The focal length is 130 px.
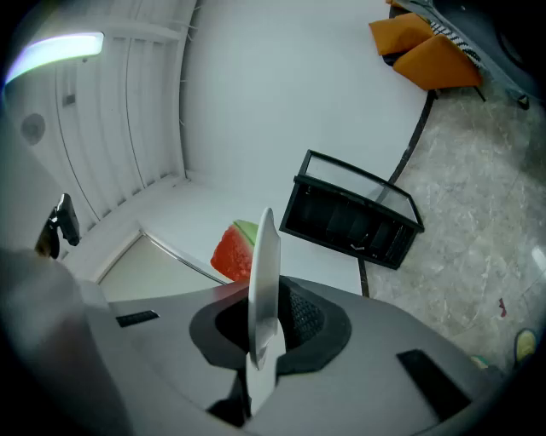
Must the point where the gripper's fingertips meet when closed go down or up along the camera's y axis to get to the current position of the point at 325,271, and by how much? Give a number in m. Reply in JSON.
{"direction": "down", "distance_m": 0.504}

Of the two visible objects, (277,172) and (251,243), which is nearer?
(251,243)

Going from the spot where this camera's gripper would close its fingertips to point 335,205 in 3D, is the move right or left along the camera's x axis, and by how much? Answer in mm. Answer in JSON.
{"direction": "right", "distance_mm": 518}

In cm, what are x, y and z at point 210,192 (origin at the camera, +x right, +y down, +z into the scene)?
(-85.8, -29.6, 163.0)

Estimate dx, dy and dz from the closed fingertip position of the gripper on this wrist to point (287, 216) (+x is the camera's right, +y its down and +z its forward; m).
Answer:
(0.103, -0.040, 0.763)

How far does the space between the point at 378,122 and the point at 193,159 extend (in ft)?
7.317

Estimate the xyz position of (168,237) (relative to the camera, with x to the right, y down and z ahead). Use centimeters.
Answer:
(-104.5, 22.4, 106.5)

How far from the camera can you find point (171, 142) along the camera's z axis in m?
1.347

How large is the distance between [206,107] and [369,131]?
5.632 ft

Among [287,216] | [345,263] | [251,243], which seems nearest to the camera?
[251,243]

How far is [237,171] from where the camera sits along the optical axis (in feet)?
5.073

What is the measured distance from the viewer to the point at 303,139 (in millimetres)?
1156

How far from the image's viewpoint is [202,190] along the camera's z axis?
1635mm

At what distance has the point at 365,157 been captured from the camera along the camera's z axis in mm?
1083

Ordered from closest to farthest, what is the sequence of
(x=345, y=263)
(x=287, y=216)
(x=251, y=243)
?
(x=251, y=243) → (x=287, y=216) → (x=345, y=263)

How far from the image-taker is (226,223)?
1340 mm

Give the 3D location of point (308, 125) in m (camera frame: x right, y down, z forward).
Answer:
(0.329, -0.849, 1.064)

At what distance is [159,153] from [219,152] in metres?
0.886

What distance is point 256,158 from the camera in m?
1.396

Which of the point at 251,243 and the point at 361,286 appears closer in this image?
the point at 251,243

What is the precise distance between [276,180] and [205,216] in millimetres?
924

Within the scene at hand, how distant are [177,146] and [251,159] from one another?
107.3cm

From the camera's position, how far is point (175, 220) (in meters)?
1.214

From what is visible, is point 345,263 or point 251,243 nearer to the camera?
point 251,243

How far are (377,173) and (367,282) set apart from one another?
1.183 m

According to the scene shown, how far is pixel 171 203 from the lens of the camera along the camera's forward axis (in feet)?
4.468

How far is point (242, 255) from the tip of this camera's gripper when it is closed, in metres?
0.028
